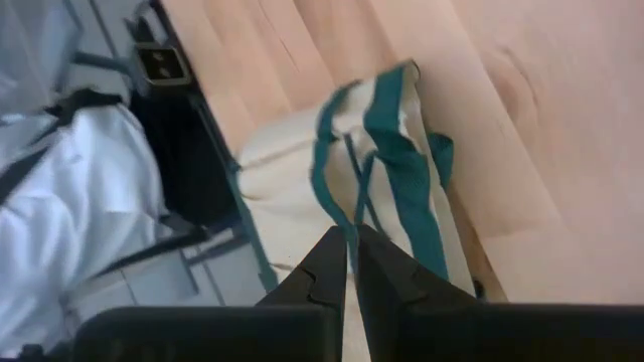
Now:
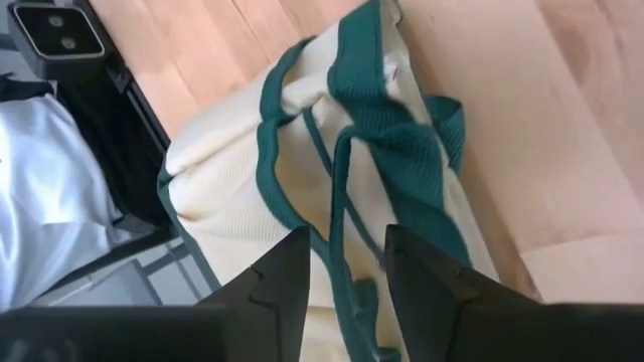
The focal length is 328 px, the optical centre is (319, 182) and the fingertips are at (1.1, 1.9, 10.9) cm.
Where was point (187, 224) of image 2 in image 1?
[249, 202]
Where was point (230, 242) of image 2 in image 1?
[281, 218]
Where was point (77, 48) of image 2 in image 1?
[170, 76]
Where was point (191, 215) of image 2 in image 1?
[254, 196]
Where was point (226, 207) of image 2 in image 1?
[282, 194]
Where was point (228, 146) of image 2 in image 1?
[290, 152]
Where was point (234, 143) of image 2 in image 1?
[295, 150]
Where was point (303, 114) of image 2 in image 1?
[344, 137]
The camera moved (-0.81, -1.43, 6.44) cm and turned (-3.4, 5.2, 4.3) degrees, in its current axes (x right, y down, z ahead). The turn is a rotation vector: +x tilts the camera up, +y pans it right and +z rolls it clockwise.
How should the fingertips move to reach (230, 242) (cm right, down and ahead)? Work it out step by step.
Match in image 1: (281, 218)
Lens distortion: small
Without the rotation = (281, 218) rotated by (3.4, -5.2, -4.3) degrees = (253, 203)
Shift in y = 203 − 242 = -39 px
Pixels from centre = 203 − 182 = 21 px
Depth = (focal length × move down − pixels from centre × move ahead) ÷ shift = (328 × (-1.43) − 21 × 6.44) ÷ (-39) = (-469.04 − 135.24) ÷ (-39) = -604.28 ÷ (-39) = 15.5 cm
Right of the camera = (x − centre x) × depth ÷ focal length = (230 − 319) × 15.5 ÷ 328 = -4.2 cm
Down from the camera = (y − centre y) × depth ÷ focal length = (242 − 182) × 15.5 ÷ 328 = 2.8 cm
From the fingertips = (right, down, depth) − fingertips = (-4.2, 2.8, 15.5) − (1.1, 1.9, 10.9) = (-5.3, 0.9, 4.6) cm
If I closed now, would that point be between the fingertips? no
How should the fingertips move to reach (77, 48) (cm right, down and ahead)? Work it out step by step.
Match in image 1: (170, 76)
Lens distortion: small
Without the rotation = (170, 76) rotated by (3.4, -5.2, -4.3) degrees = (120, 62)
Shift in x = 120 − 77 = 43 px
Pixels from centre = 120 − 319 = -199 px
Depth = (focal length × move right − pixels from centre × move ahead) ÷ shift = (328 × (-0.81) − (-199) × 6.44) ÷ 43 = (-265.68 − (-1281.56)) ÷ 43 = 1015.88 ÷ 43 = 23.6 cm
Right of the camera ≈ -17.7 cm
Down from the camera ≈ -9.8 cm
From the fingertips = (right, down, depth) − fingertips = (-17.7, -9.8, 23.6) − (1.1, 1.9, 10.9) = (-18.8, -11.7, 12.7) cm
If I closed now, would that point be between the fingertips? no
